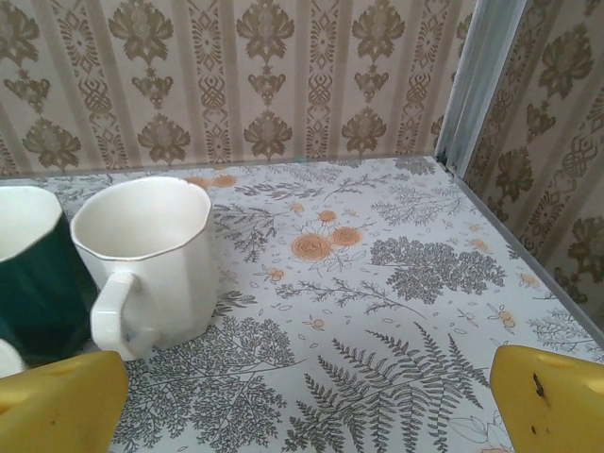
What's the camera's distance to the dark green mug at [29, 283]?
~212 millimetres
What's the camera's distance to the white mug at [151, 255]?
~205 millimetres
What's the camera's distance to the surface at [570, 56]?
~377 millimetres
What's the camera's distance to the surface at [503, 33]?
~456 millimetres
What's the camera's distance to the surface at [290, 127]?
~522 millimetres
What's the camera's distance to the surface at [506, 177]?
~488 millimetres
